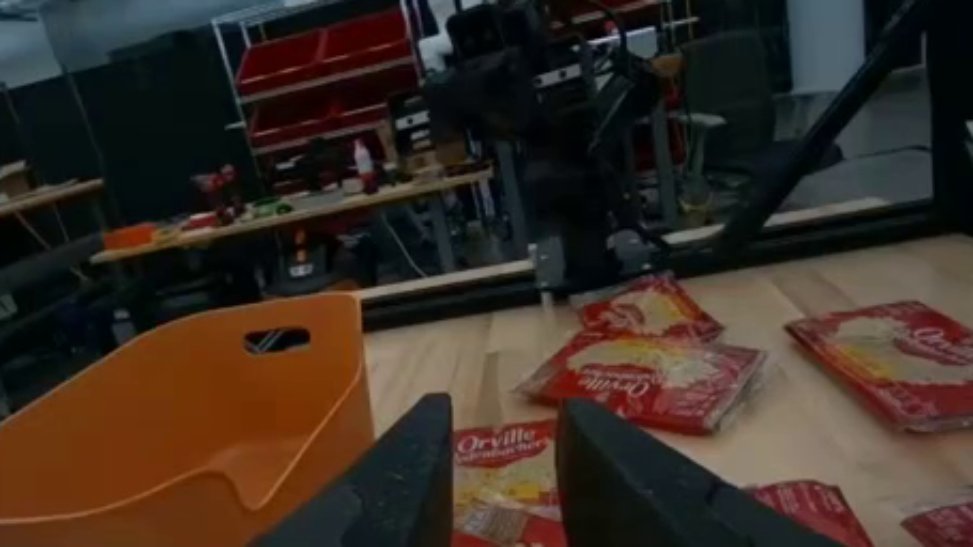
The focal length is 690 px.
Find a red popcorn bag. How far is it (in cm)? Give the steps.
Position in the image: (668, 381)
Edge pixels: (542, 367), (746, 394)
Size in the image = √((746 − 542)² + (394 − 367)²) = 206 px
True size ≈ 15.9 cm
Distance from the camera = focal length × true size ÷ size in the image = 690 × 15.9 ÷ 206 = 53.3 cm
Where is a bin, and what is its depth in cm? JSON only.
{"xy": [163, 456], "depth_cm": 52.6}
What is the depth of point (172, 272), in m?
3.301
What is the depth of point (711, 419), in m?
0.457
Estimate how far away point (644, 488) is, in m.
0.073
